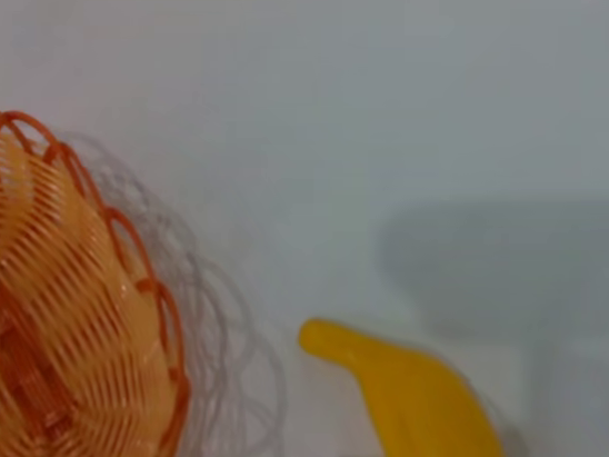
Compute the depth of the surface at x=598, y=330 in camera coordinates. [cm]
Depth: 23.5 centimetres.
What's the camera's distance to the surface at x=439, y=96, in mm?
Somewhere near 279 millimetres.
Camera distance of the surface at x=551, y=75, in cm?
The surface at x=551, y=75 sits about 27.5 centimetres away.
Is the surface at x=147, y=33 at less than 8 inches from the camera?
No.
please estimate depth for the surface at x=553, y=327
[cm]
Looks like 23.7 centimetres.
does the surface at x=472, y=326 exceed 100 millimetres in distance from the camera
Yes.
